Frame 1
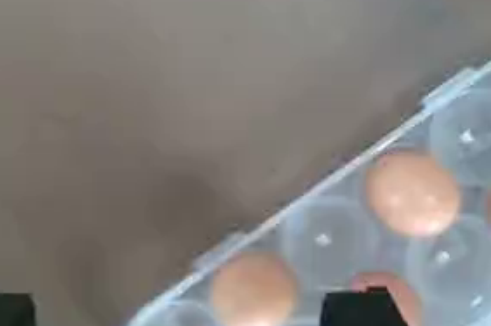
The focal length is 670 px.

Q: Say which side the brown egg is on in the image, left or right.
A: right
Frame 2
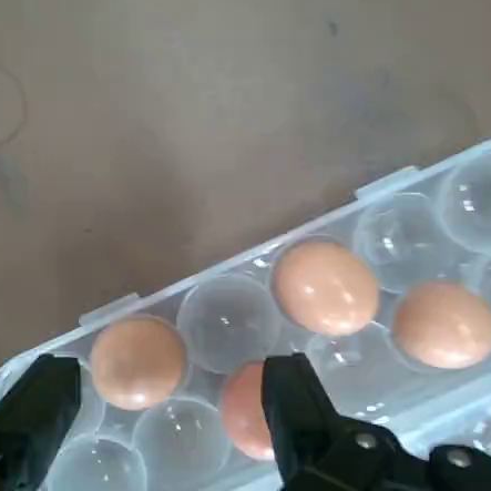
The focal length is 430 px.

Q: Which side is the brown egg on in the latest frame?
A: left
